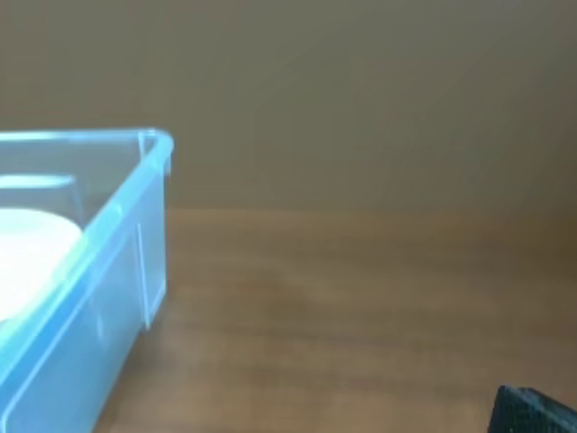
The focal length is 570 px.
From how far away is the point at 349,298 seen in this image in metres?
0.474

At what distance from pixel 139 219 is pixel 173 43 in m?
0.274

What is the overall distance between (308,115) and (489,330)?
28.1 cm

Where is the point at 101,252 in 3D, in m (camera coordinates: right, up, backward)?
(-0.100, -0.019, -0.295)

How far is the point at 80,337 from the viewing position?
0.288 meters

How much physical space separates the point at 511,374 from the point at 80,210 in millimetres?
347

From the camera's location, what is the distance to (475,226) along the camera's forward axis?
0.588m

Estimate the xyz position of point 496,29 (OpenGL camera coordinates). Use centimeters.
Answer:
(19.3, 17.5, -54.8)

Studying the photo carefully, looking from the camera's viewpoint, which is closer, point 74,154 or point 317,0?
point 74,154

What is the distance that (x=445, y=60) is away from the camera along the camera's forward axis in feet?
1.853

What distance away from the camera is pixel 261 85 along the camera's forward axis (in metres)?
0.590

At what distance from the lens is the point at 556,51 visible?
1.815 ft

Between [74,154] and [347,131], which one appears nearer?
[74,154]

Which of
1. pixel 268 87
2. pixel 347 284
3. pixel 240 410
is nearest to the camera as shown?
pixel 240 410

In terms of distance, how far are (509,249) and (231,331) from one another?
0.275 meters

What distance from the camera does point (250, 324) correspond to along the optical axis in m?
0.442

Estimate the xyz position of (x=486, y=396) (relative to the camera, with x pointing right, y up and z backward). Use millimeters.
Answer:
(122, -112, -372)

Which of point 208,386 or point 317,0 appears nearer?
point 208,386

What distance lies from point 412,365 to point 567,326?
12.5cm

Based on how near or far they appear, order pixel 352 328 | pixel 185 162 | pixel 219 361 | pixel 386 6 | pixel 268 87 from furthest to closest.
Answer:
pixel 185 162 → pixel 268 87 → pixel 386 6 → pixel 352 328 → pixel 219 361

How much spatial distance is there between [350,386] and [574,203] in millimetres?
367

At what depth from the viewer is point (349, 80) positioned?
58.1 cm

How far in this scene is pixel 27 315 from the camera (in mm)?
230
